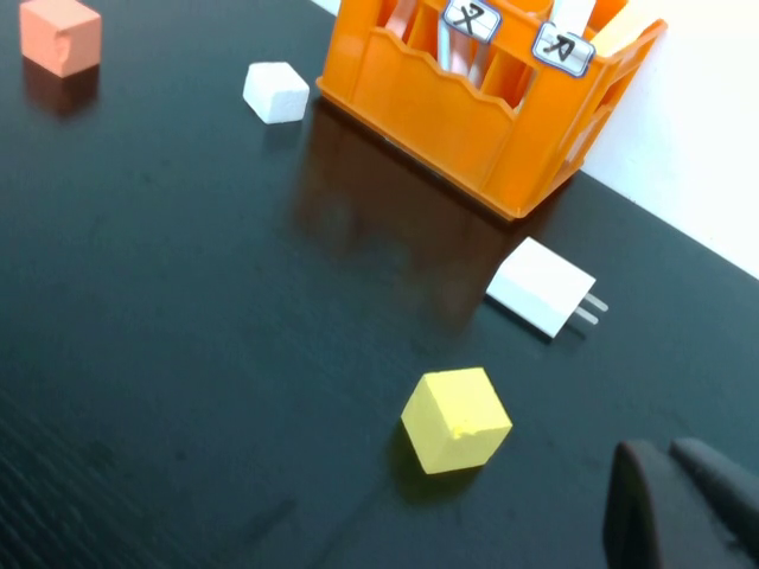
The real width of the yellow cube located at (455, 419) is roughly 48 millimetres.
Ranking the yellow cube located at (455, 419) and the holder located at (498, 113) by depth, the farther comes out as the holder.
